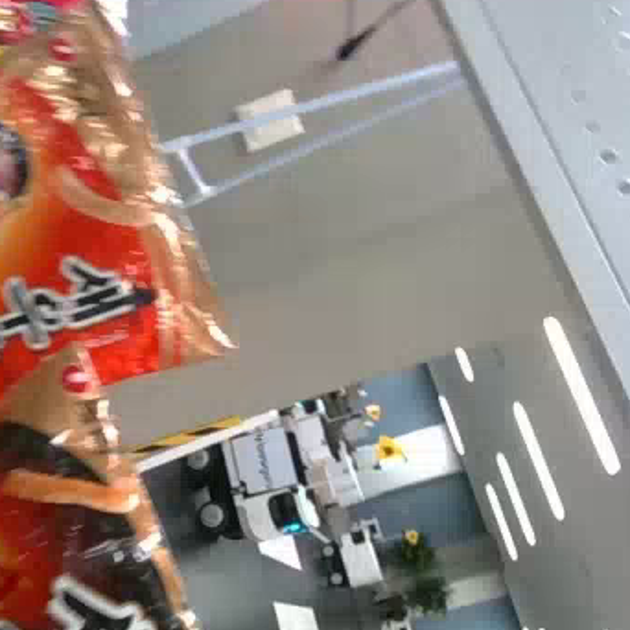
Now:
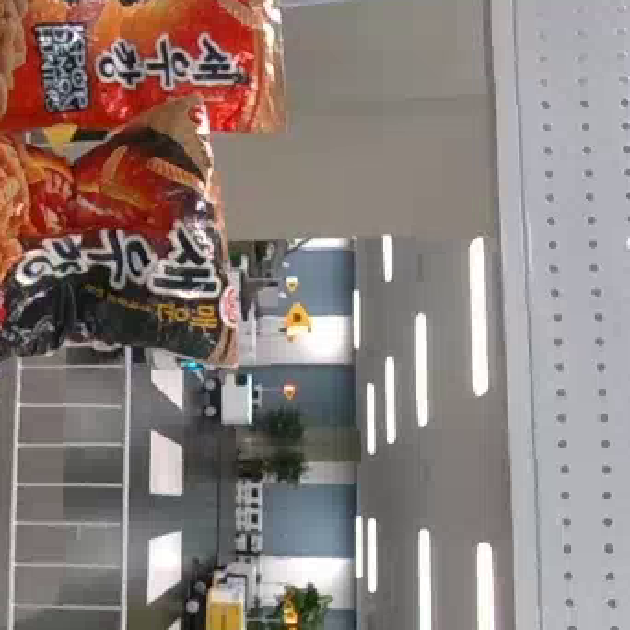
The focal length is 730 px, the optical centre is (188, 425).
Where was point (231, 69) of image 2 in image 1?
[122, 291]
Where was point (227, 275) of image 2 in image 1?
[183, 622]
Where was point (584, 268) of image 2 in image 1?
out of view
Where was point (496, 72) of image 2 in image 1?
[525, 166]
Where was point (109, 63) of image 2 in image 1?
out of view
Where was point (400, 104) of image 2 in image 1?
[417, 219]
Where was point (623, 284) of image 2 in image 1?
out of view
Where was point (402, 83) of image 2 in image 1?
[412, 198]
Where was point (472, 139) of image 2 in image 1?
[509, 228]
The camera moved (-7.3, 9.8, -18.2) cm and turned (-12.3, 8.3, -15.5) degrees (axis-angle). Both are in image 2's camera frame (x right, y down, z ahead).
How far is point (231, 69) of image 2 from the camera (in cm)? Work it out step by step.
Match in image 1: (122, 291)
Lens distortion: small
Without the rotation = (122, 291) rotated by (12.3, -8.3, 15.5) degrees = (70, 87)
Parallax in x = 70 − 231 = -161 px
Pixels from centre = 70 − 188 = -118 px
Depth = (focal length × move right − pixels from centre × move ahead) / parallax = (730 × (-7.3) − (-118) × (-18.2)) / (-161) = (-5329 − 2147.6) / (-161) = -7476.6 / (-161) = 46.4 cm
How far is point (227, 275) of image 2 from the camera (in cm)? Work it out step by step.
Match in image 1: (183, 622)
Lens distortion: small
Without the rotation = (183, 622) rotated by (12.3, -8.3, 15.5) degrees = (48, 442)
Parallax in x = 48 − 227 = -179 px
Pixels from centre = 48 − 188 = -140 px
Depth = (focal length × move right − pixels from centre × move ahead) / parallax = (730 × (-7.3) − (-140) × (-18.2)) / (-179) = (-5329 − 2548) / (-179) = -7877 / (-179) = 44.0 cm
